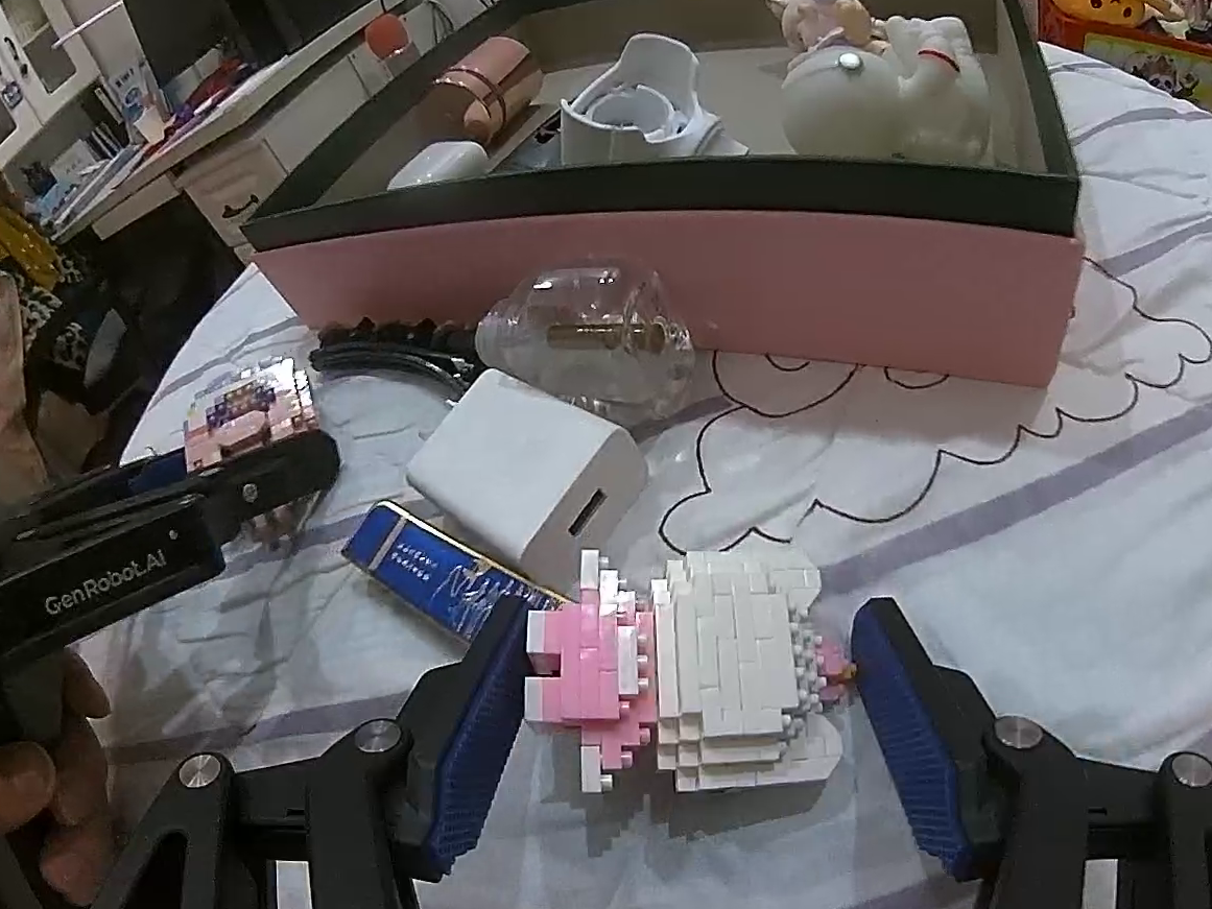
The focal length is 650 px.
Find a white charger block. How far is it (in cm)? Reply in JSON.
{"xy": [539, 475], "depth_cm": 14.1}
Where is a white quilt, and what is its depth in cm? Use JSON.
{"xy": [1206, 542], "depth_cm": 10.9}
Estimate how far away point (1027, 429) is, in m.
0.14
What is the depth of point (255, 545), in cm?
17.4
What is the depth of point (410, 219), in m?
0.17
